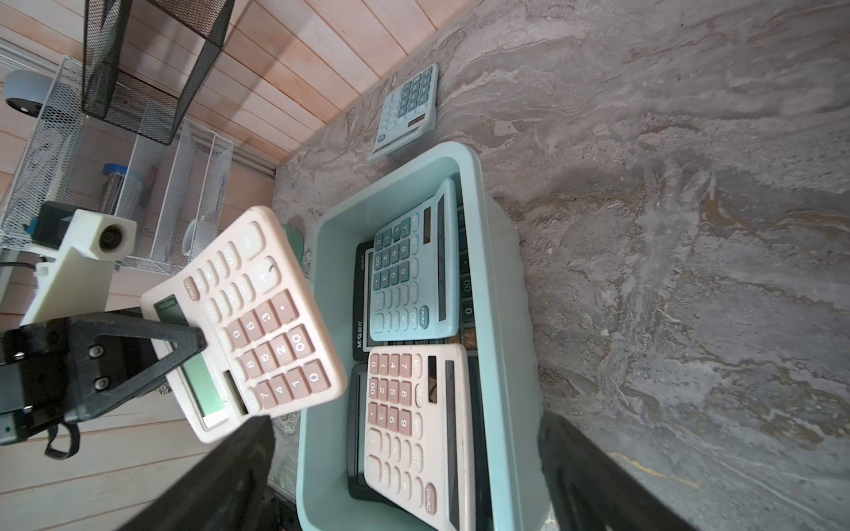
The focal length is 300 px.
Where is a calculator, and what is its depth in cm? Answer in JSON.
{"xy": [267, 367], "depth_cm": 20.2}
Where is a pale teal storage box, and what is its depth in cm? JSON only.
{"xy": [329, 509], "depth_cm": 27.4}
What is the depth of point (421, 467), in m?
0.23
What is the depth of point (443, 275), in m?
0.24
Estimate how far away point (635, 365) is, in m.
0.25
